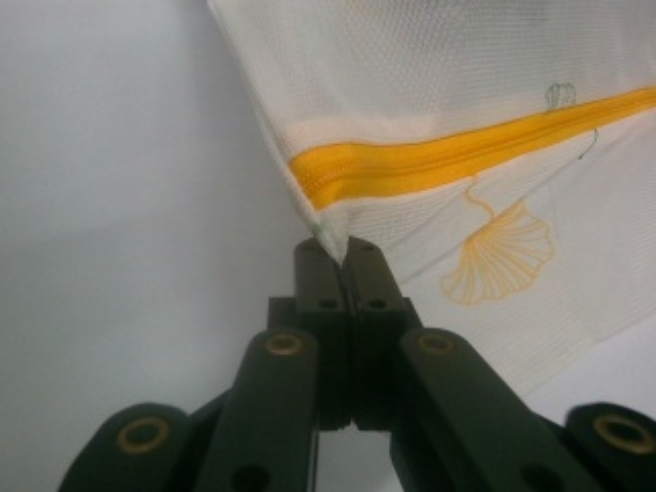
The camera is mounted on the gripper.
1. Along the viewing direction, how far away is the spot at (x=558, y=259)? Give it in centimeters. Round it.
20 centimeters.
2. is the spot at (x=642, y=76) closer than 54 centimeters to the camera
Yes.
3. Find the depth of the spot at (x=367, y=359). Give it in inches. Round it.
3 inches.
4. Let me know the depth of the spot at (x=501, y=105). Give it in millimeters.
207 millimeters.
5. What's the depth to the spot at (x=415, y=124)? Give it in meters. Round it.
0.18 meters.
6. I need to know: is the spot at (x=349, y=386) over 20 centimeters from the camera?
No.
